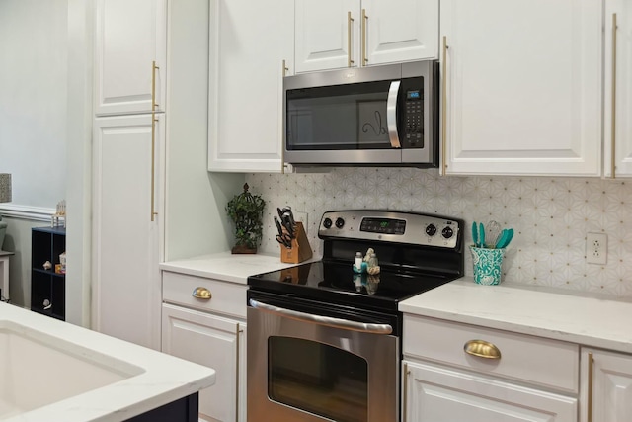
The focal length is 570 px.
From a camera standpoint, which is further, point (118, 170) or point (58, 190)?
point (58, 190)

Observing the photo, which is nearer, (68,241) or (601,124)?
(601,124)

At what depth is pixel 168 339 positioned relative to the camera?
2682 mm

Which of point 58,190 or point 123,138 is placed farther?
point 58,190

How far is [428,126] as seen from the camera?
2111 millimetres

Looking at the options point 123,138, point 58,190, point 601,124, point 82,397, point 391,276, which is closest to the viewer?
point 82,397

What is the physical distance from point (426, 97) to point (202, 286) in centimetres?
124

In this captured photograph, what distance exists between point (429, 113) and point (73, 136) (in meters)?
1.91

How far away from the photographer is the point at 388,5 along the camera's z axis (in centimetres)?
224

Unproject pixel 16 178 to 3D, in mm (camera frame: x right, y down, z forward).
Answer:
(-2580, -281, 4949)

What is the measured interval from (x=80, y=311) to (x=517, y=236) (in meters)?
2.20

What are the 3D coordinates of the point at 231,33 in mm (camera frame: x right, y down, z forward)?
(-405, -853, 2760)

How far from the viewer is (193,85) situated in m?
2.79

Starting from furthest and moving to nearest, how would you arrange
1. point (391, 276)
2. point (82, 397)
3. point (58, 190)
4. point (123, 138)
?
point (58, 190) → point (123, 138) → point (391, 276) → point (82, 397)

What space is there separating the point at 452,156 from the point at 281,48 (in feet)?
3.15

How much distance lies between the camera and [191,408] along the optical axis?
1170 millimetres

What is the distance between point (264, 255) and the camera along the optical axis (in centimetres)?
297

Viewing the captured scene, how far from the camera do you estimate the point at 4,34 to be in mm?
4988

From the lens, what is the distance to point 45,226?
460 cm

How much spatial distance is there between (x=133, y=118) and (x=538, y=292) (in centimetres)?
198

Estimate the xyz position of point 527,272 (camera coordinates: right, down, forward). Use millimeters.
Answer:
(837, 242, 2271)

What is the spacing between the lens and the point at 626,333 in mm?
1587

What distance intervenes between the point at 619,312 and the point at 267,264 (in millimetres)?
1474
